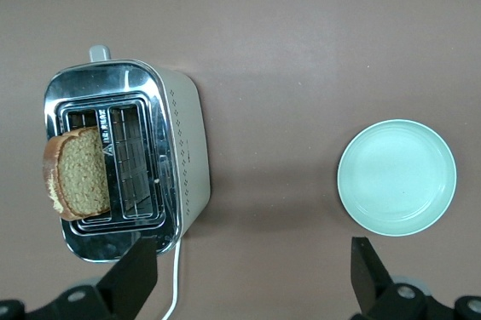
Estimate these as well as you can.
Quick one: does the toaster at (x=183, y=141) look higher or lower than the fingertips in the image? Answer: higher
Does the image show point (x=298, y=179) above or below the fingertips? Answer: above
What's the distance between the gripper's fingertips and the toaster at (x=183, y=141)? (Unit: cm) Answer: 30.2
